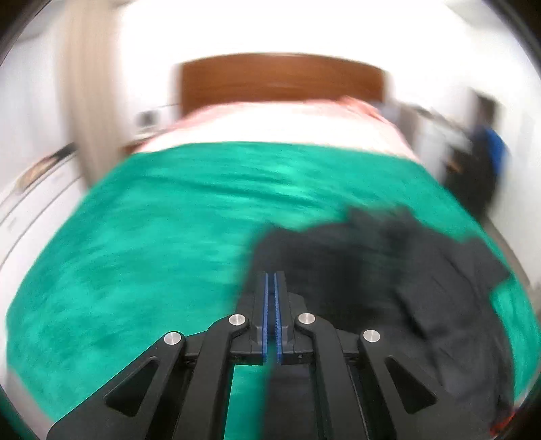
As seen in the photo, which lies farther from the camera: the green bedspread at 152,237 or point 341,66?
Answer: Point 341,66.
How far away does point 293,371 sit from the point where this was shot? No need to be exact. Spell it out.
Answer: Twenty-two centimetres.
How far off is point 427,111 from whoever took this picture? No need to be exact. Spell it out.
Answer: One hundred thirty-five centimetres.
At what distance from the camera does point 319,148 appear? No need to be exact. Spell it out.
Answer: Ninety-two centimetres.
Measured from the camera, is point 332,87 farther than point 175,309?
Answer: Yes.
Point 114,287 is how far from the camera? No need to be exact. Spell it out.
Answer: Thirty-four centimetres.
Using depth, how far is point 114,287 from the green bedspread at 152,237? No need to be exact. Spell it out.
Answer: Sixteen centimetres.
